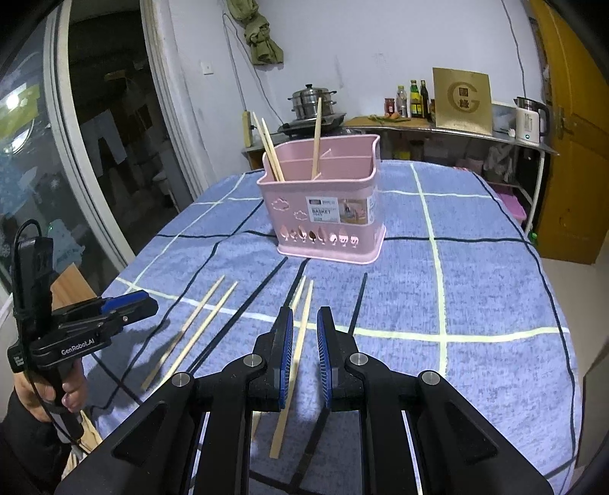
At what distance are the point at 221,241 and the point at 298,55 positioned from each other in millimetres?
1625

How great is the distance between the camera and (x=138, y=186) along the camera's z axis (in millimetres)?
2833

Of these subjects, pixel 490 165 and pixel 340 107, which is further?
pixel 340 107

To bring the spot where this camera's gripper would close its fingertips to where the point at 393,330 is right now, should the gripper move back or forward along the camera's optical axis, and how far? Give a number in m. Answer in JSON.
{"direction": "forward", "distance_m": 0.075}

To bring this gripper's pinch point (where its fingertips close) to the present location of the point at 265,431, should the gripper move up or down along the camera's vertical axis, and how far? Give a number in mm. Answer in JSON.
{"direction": "down", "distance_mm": 109}

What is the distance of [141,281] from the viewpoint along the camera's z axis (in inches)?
14.35

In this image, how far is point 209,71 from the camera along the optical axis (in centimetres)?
95.4

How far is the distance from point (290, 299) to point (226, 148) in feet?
4.143

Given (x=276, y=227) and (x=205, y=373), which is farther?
(x=276, y=227)

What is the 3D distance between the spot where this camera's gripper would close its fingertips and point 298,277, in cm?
16.2

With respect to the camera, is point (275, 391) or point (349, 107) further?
point (349, 107)

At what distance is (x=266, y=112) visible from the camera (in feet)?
4.748

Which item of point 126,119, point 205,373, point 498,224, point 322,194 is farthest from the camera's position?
point 126,119

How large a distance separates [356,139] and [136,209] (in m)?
3.732

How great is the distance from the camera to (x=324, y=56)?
1.164 meters

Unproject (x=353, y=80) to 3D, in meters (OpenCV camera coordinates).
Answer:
(0.338, -1.169, 1.212)

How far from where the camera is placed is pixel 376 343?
19.8 cm

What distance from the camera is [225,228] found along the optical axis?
0.443 meters

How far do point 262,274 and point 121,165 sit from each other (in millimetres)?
3642

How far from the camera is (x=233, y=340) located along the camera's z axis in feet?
0.765

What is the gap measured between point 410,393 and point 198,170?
1.385 meters

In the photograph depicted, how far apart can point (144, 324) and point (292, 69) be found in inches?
70.08

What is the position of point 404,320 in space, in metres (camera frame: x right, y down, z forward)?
(0.100, 0.063, 0.208)

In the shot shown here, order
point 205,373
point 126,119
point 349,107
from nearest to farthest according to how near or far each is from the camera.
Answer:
point 205,373 < point 349,107 < point 126,119

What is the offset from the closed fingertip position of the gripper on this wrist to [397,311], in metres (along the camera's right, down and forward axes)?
(0.094, 0.020, 0.090)

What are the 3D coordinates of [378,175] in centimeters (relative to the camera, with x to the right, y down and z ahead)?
(8.9, -9.5, 25.7)

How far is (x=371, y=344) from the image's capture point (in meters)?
0.198
